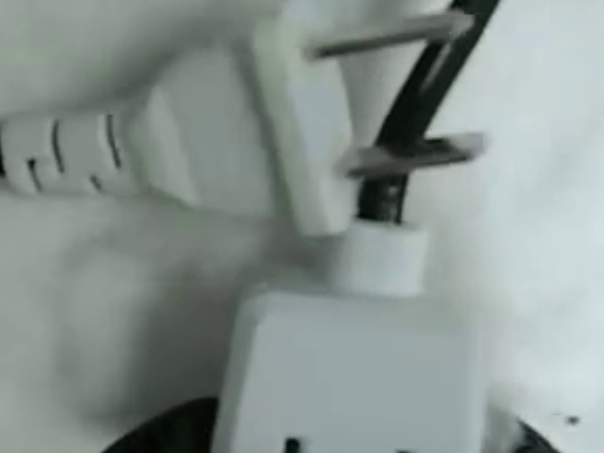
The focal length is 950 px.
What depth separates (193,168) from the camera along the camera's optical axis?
4.23 inches

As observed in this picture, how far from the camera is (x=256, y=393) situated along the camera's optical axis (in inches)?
4.23

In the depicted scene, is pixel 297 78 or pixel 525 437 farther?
pixel 525 437

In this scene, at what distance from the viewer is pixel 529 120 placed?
116 mm

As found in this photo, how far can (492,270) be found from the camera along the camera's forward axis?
12.0cm

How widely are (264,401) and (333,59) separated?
3.9 cm

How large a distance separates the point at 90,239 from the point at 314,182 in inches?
1.29

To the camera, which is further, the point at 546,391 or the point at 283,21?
the point at 546,391

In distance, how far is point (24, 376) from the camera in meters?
0.124

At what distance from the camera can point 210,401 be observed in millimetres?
124

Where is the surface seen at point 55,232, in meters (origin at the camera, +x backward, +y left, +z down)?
(-0.120, 0.031, 0.001)

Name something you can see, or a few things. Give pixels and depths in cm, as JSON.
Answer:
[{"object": "white two-prong plug", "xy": [222, 128], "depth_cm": 10.5}]

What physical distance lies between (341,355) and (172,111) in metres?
0.033

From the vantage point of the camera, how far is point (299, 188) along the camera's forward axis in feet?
0.343

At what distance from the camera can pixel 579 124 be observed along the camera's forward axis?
11.6cm

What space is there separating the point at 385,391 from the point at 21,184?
50 millimetres

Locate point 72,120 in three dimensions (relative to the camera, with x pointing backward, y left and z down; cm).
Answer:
(-11.2, 2.7, -1.2)
